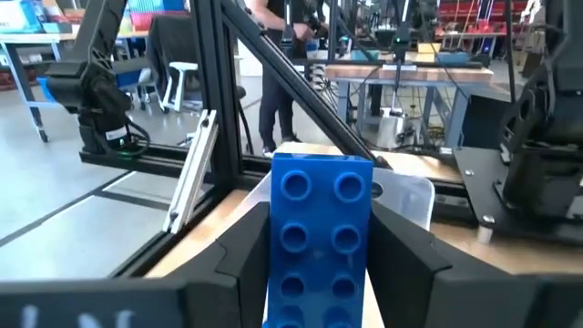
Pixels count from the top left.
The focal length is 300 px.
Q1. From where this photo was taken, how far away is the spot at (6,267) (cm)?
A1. 132.3

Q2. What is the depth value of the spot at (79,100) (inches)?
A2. 17.0

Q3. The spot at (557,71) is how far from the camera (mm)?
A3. 248

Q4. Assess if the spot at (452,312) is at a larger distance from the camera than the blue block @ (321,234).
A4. No

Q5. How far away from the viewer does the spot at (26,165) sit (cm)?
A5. 229.0

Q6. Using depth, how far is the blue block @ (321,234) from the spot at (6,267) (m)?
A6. 1.854

